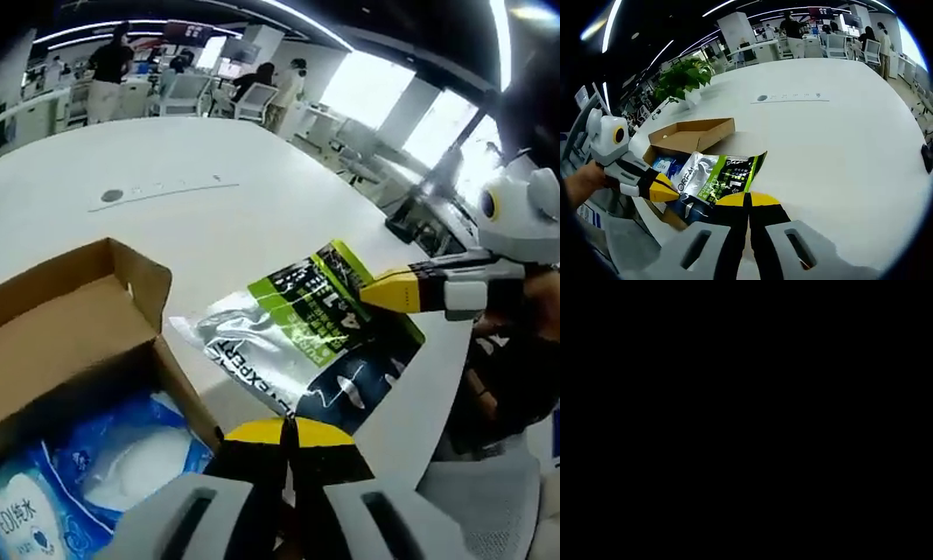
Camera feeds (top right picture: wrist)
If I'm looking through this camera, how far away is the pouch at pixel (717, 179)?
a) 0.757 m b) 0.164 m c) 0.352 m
b

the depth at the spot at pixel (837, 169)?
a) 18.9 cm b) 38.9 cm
a

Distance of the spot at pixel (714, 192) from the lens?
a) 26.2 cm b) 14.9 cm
b

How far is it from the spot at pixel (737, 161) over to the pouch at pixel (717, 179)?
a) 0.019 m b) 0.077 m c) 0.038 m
c

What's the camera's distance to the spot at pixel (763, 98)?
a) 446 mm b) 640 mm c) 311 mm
a

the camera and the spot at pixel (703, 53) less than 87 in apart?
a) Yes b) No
b

